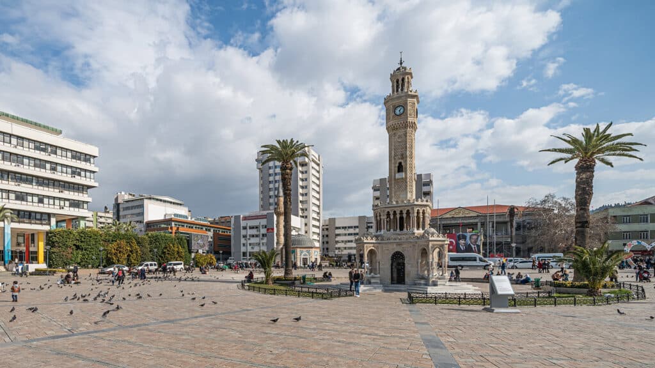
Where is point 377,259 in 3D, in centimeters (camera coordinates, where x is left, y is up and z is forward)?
(-464, -704, 3775)

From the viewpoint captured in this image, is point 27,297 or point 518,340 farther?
point 27,297

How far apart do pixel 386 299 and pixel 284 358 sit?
16950 millimetres

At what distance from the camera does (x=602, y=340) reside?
13344mm

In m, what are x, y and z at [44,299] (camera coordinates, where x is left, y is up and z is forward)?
(17.54, -7.19, 24.98)

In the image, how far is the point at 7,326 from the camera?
16016 mm

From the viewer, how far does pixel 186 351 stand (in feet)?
39.3

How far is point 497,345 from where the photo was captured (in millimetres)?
12625

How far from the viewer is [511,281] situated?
42375mm

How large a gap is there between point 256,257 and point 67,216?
4725 cm

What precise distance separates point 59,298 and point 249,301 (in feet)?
41.9

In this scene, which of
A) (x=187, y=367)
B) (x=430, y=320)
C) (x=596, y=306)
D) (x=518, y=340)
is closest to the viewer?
(x=187, y=367)

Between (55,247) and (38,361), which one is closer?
(38,361)

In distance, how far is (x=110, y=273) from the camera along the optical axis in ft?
173

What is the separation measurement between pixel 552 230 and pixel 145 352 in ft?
268

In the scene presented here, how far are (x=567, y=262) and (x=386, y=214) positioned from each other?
42.0m

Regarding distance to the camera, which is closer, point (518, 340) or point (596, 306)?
point (518, 340)

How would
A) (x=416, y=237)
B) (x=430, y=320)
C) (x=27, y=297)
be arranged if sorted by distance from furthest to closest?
(x=416, y=237) → (x=27, y=297) → (x=430, y=320)

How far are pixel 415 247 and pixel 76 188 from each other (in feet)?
190

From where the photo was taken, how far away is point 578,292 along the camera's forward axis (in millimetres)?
28359

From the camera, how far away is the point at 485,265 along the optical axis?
7100cm

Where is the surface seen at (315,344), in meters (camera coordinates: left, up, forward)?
(0.39, -5.09, 12.77)

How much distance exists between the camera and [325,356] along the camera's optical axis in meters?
11.3
